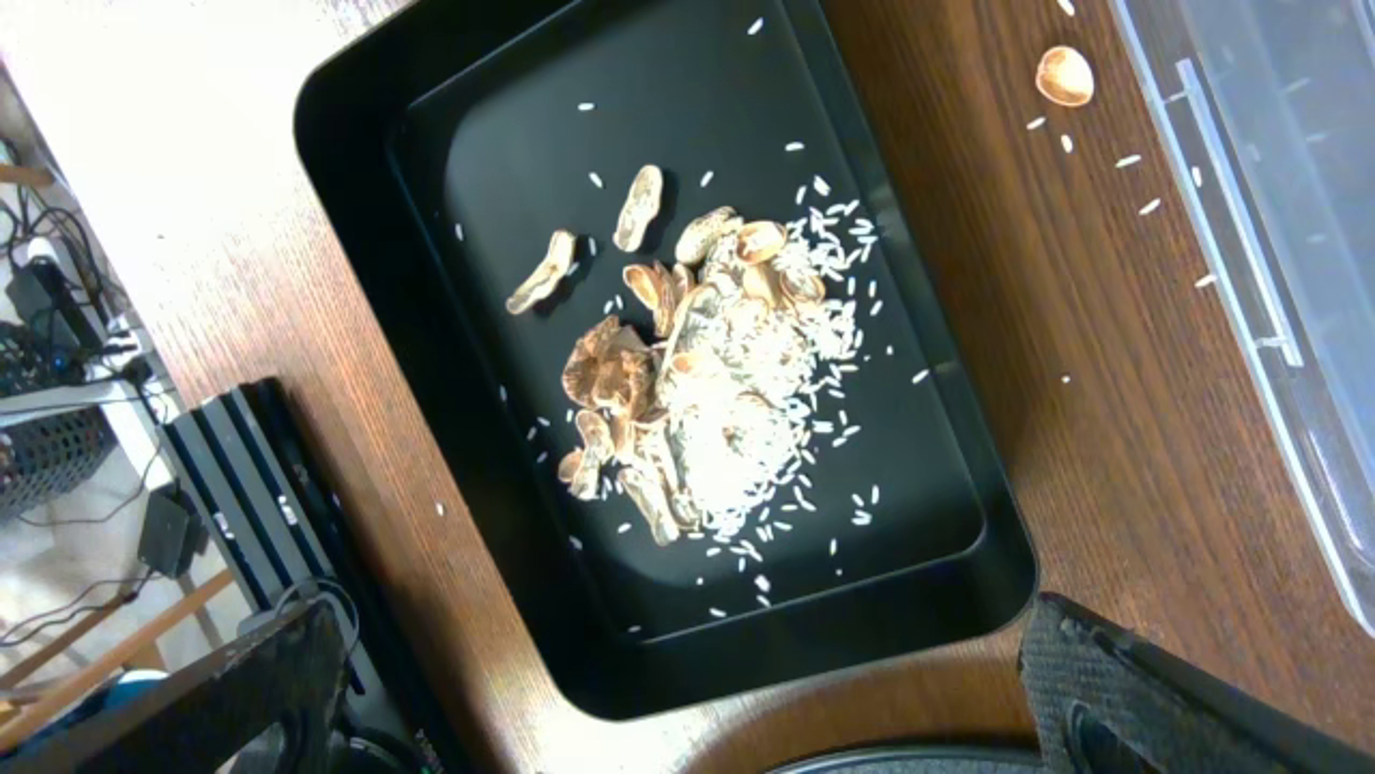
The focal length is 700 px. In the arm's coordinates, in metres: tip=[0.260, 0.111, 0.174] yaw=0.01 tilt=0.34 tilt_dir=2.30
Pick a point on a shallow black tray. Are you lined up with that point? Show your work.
Shallow black tray: at (445, 138)
Going straight down, the gripper lands at: (795, 386)
Offset right in the picture ≈ -0.143 m
Offset up in the picture ≈ 0.094 m
Picture right, in the arm's axes = (cos(yaw), sin(yaw)) = (cos(0.01), sin(0.01)) = (1.000, 0.010)
Picture up, in the arm's axes = (-sin(yaw), cos(yaw)) = (-0.010, 1.000)
Move = offset right × picture right + offset up × picture up = -0.143 × (1.000, 0.010) + 0.094 × (-0.010, 1.000) = (-0.144, 0.093) m
Goal = tip + move = (0.260, 0.111) + (-0.144, 0.093) = (0.116, 0.204) m
Distance to move = √((-0.144)² + 0.093²) = 0.171 m
Lined up (within 0.02 m)? 0.171 ≥ 0.02, so no
